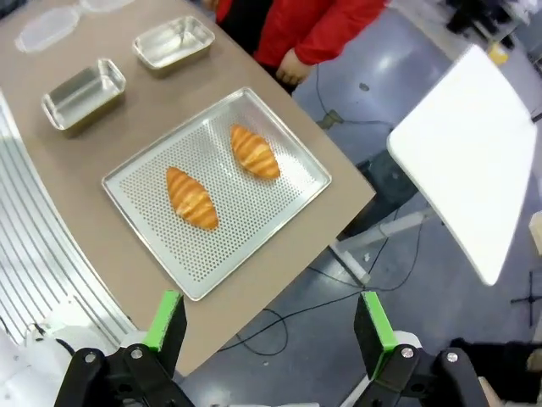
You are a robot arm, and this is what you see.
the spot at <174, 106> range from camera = 0.65 m
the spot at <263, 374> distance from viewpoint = 1.37 m
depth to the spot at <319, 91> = 1.95 m
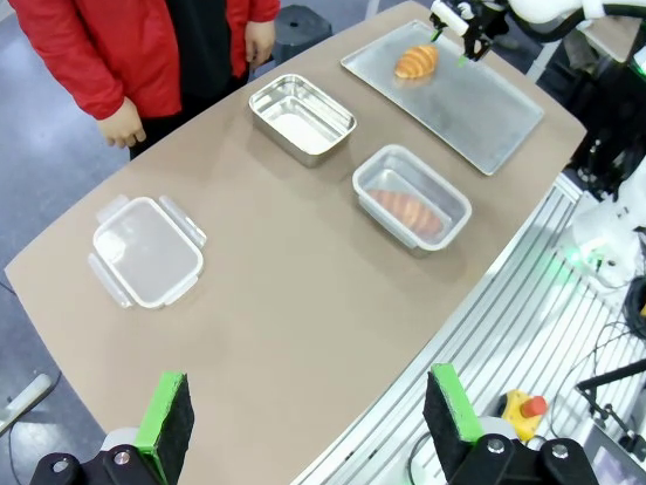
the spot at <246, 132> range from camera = 0.78 m
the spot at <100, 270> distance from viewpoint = 0.64 m
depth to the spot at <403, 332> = 0.65 m
